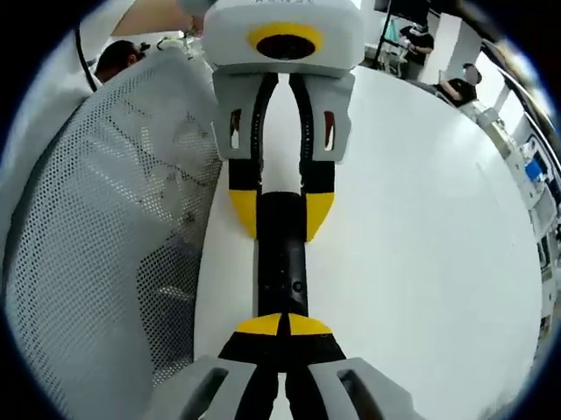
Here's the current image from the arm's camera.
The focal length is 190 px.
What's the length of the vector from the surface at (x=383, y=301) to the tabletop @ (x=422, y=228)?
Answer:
Approx. 0.100 m
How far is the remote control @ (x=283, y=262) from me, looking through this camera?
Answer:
Approx. 0.151 m
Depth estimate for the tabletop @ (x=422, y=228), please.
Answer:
Approx. 0.169 m
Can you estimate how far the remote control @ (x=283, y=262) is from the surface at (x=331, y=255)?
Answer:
Approx. 0.043 m
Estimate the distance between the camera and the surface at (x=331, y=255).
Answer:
Approx. 0.157 m
